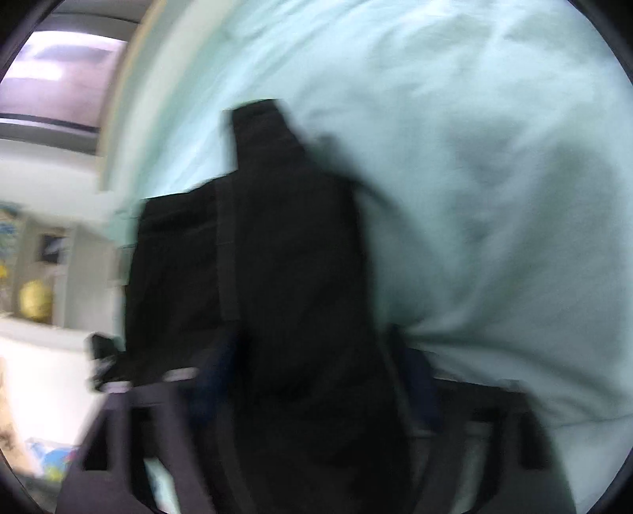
> what is distance of the spot at [240, 62] to the camera
Measure in inches. A rough figure will do.
Its depth is about 10 inches.
> what is distance of the spot at [519, 320] to the camera
Measure in inches. A rough figure will do.
Its depth is about 3 inches.
> what is distance of the spot at [207, 131] to the camera
Measure in inches. A rough figure will do.
Its depth is about 12 inches.
> what is distance of the spot at [504, 314] to the camera
Measure in inches. A rough figure will do.
Its depth is about 3 inches.
> what is distance of the spot at [173, 133] to the camera
Measure in inches. A rough figure will do.
Its depth is about 17 inches.
> what is distance of the spot at [203, 92] to the camera
Measure in inches. A rough figure will do.
Its depth is about 13 inches.
> Guess how far the spot at [133, 201] is from the lens. Measure in inches. A rough figure will do.
Depth: 31 inches.
